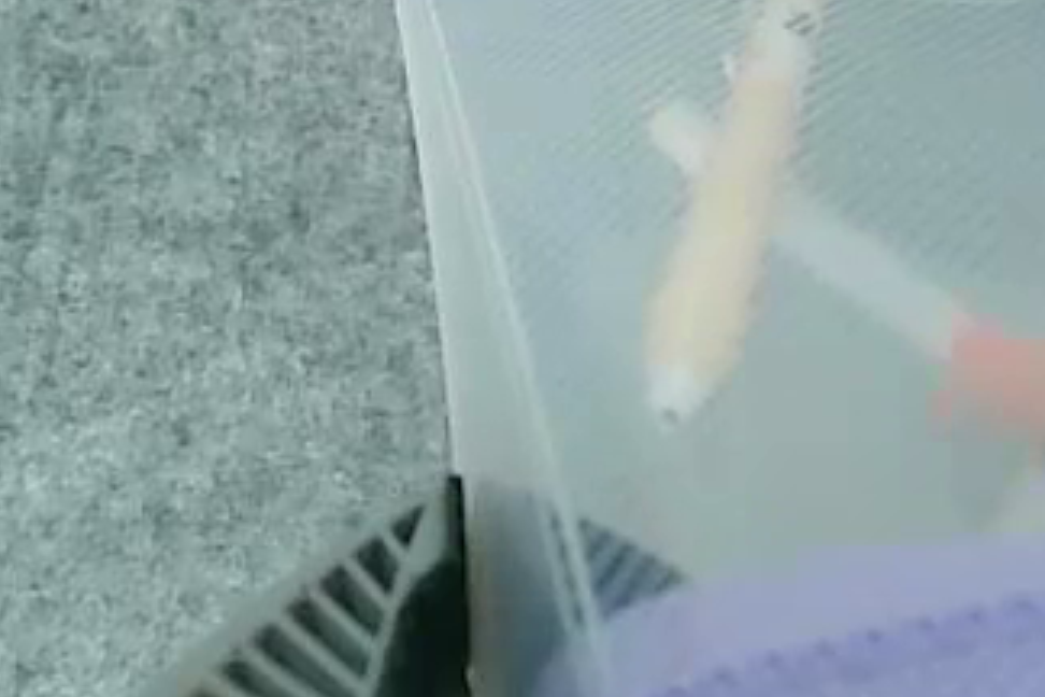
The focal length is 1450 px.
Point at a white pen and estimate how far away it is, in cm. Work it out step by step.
Location: (701, 311)
Edge pixels: (704, 155), (782, 178)
Size in pixels = √((782 - 704)² + (178 - 155)²) = 81 px
Actual size ≈ 1.1 cm
Depth = focal length · actual size / size in pixels = 1450 · 1.1 / 81 = 19.7 cm
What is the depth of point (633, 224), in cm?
19.3
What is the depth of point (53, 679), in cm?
25.9
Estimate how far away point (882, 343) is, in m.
0.196
